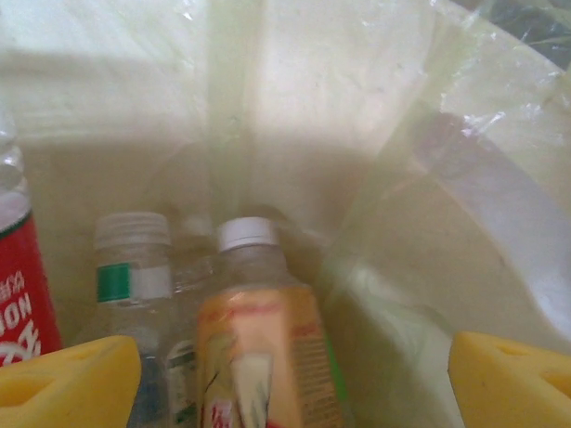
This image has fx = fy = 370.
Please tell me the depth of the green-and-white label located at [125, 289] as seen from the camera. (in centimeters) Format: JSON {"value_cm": 19.0}
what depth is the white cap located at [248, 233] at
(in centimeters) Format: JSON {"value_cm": 19.3}
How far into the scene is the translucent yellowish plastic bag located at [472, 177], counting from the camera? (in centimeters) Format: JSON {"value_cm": 12.3}
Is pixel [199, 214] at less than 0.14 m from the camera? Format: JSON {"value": false}
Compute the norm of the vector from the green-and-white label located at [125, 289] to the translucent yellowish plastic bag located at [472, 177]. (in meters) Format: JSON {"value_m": 0.169}
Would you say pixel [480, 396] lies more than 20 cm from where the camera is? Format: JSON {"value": false}
